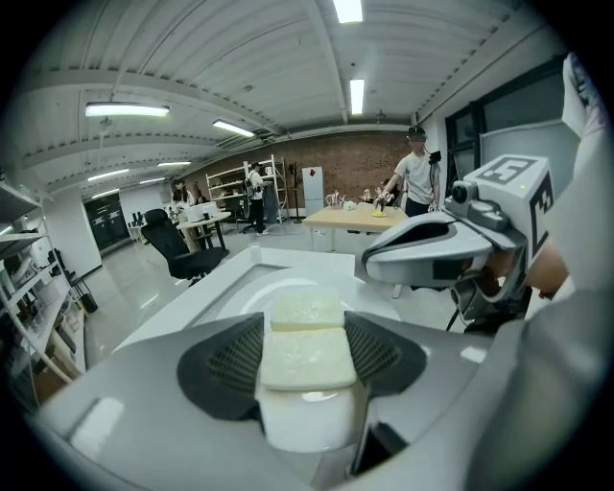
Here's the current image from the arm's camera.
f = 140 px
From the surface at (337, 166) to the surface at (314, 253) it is 3.63 metres.
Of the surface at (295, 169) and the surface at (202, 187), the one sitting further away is the surface at (202, 187).
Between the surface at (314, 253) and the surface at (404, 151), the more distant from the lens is the surface at (404, 151).
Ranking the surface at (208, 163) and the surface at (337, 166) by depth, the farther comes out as the surface at (208, 163).
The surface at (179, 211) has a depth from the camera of 1.99 metres.
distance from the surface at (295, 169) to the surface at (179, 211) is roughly 2.76 metres
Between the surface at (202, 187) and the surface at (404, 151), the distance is 7.09 metres.
